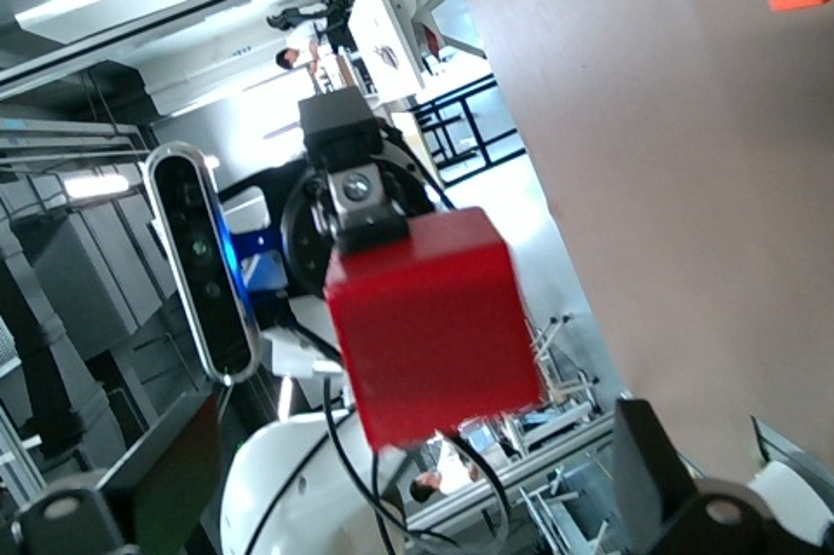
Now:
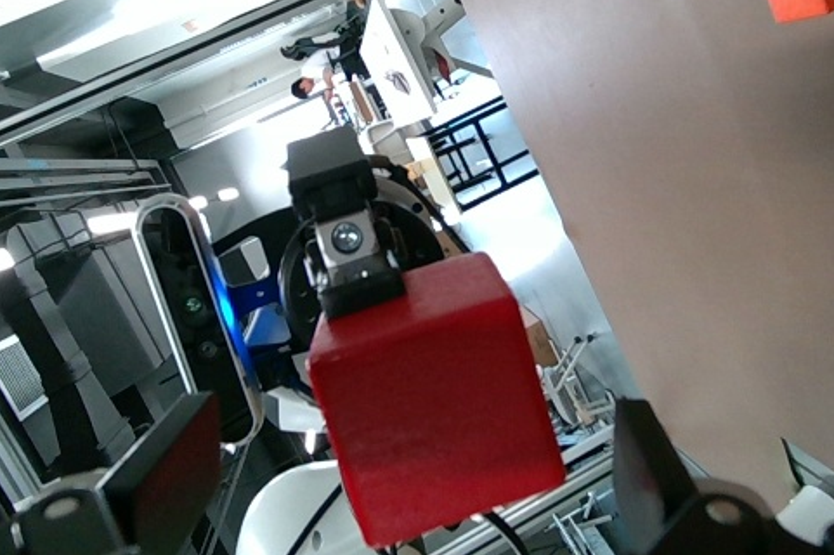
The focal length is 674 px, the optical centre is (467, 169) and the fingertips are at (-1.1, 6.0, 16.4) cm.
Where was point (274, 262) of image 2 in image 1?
[276, 213]
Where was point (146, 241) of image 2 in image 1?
[157, 186]
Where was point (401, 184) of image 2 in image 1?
[397, 146]
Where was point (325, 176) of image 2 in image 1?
[337, 131]
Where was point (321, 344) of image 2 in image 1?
[336, 276]
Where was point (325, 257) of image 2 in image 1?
[336, 203]
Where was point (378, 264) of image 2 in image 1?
[384, 212]
